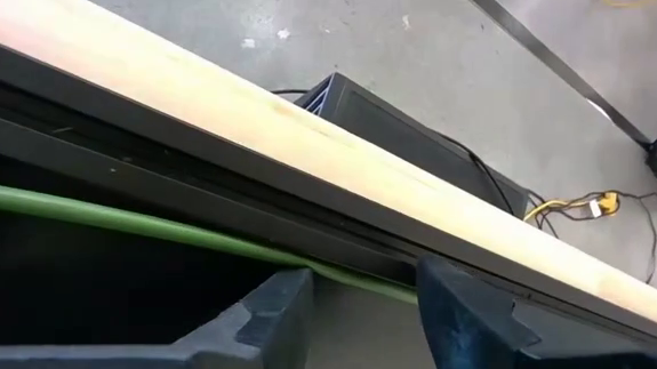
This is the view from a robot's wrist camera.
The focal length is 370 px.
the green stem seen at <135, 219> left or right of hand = left
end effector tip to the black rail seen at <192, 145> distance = 5.9 centimeters
